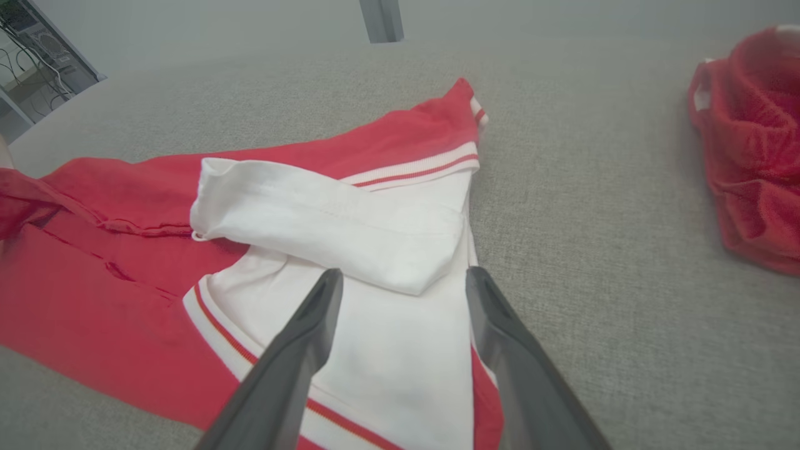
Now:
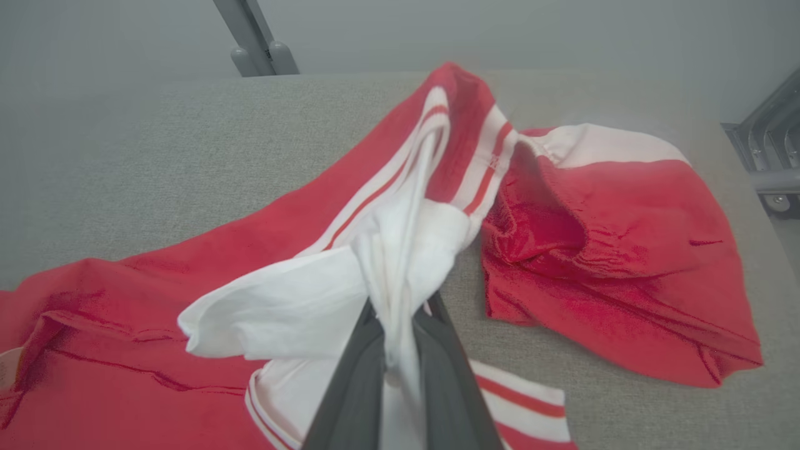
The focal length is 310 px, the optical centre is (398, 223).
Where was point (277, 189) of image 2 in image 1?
hidden
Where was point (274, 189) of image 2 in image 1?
hidden
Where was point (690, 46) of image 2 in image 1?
out of view
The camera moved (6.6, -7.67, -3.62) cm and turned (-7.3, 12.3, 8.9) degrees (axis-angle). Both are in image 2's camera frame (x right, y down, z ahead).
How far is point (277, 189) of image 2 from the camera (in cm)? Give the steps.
Same point in image 1: hidden, so can't triangulate
Depth by eye ≈ 23.9 cm
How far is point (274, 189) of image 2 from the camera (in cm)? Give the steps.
Same point in image 1: hidden, so can't triangulate
Depth by eye ≈ 23.9 cm
